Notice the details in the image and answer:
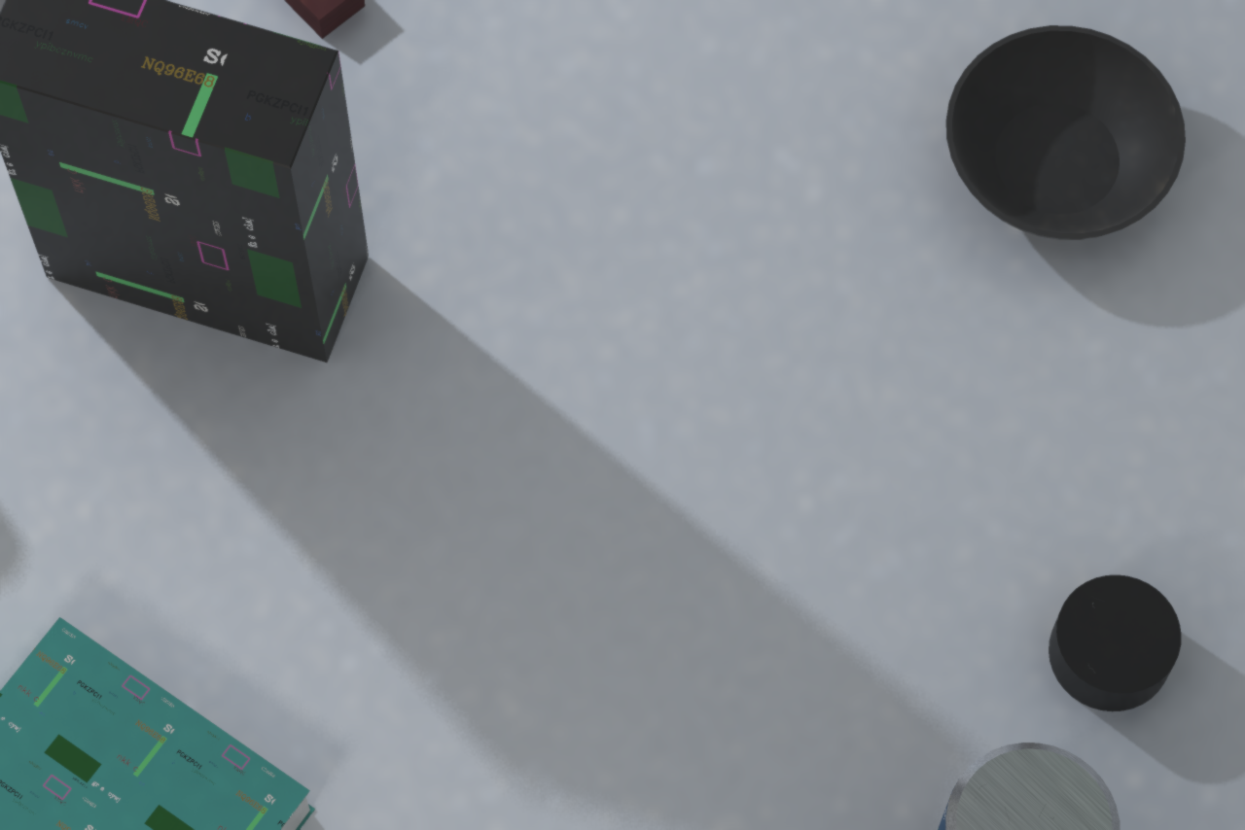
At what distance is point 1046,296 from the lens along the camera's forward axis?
1596 millimetres

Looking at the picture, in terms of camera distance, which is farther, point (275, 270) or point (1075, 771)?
point (275, 270)

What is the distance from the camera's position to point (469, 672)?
1521 mm

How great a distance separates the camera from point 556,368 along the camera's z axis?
1.579 meters

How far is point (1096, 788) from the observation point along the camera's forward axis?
4.556ft

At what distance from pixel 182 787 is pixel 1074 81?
561mm

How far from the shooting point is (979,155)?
161.4cm

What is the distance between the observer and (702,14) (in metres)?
1.653

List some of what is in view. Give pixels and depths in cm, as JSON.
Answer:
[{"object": "bowl", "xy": [1065, 132], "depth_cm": 162.5}]

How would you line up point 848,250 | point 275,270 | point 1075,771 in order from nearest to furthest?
point 1075,771 < point 275,270 < point 848,250

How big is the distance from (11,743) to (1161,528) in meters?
0.544

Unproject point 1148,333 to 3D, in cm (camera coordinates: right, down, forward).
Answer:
(25.5, -3.9, 158.9)

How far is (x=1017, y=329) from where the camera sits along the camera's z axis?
158.9 centimetres

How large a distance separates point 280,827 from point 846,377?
35.0 centimetres

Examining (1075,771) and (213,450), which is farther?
(213,450)

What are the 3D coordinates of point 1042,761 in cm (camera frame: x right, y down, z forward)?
(17.8, 14.7, 139.3)

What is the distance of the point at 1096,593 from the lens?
150.8cm

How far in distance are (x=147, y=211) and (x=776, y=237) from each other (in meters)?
0.318
